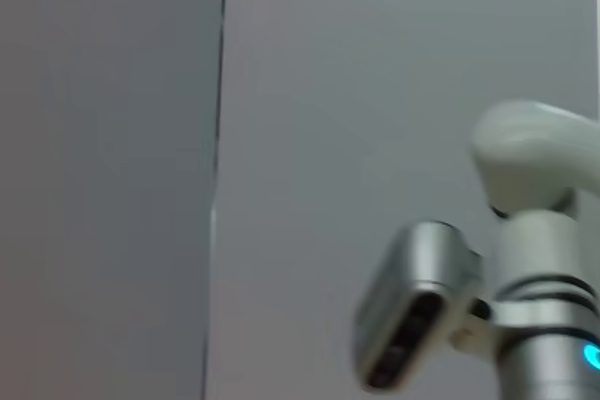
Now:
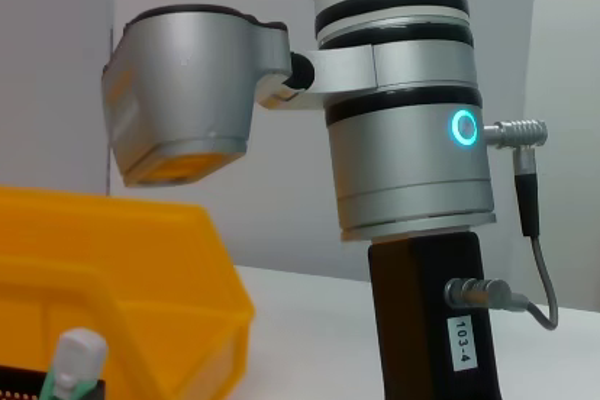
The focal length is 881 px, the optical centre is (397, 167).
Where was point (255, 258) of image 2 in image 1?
out of view
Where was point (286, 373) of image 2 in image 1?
out of view
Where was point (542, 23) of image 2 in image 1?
out of view
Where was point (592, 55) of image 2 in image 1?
out of view
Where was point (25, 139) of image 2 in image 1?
out of view
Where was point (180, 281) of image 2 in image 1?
out of view
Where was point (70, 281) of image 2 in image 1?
out of view
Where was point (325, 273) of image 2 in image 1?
out of view
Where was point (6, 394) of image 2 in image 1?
out of view
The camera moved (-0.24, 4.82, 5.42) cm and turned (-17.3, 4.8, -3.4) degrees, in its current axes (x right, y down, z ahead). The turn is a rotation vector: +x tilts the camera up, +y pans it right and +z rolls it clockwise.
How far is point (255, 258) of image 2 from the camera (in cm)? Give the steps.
Match in image 1: out of view, so can't triangulate
Depth by eye ≈ 87.4 cm
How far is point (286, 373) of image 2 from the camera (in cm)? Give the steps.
Match in image 1: out of view, so can't triangulate
Depth by eye ≈ 59.0 cm
